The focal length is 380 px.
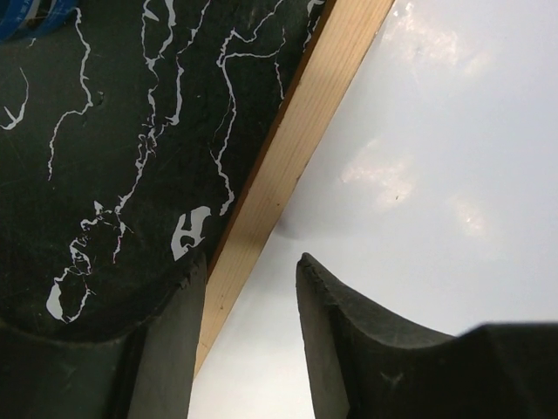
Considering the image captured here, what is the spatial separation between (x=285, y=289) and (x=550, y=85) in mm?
132

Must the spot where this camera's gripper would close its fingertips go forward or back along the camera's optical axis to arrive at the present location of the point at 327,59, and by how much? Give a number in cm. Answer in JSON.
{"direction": "back", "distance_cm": 3.4}

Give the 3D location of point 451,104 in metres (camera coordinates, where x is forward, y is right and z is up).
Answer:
(0.140, 0.062, 0.038)

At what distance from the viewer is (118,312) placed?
0.08 m

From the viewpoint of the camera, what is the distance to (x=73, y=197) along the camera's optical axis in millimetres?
161

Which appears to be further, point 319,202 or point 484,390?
point 319,202

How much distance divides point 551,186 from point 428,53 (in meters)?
0.08

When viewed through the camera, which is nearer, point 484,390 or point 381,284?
point 484,390

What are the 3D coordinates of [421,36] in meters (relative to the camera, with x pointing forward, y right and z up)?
(0.128, 0.047, 0.058)

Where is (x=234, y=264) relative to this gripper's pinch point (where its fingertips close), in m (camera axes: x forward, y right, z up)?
(0.005, -0.007, -0.003)

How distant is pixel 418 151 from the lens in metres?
0.15

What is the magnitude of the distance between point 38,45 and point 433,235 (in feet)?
0.57

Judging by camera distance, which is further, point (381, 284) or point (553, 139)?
point (381, 284)

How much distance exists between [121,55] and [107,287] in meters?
0.11

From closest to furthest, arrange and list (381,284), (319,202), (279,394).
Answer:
(319,202)
(381,284)
(279,394)

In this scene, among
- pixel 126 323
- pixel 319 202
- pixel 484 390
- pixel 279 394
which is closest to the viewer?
pixel 484 390

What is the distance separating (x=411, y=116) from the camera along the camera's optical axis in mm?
142

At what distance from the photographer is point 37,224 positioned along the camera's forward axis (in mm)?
168

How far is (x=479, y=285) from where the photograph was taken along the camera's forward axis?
0.18m

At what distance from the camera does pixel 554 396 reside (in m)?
0.03

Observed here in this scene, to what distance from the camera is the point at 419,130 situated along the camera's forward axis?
0.14 m

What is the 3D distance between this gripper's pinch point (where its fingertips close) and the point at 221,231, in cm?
2.7

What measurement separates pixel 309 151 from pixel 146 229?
8.6 centimetres

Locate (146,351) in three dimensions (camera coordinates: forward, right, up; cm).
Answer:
(6.4, -2.3, -2.5)

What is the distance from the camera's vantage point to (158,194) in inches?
6.31

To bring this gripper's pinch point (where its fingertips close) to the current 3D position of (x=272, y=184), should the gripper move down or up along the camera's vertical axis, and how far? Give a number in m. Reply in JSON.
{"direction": "up", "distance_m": 0.028}

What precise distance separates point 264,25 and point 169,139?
0.06 meters
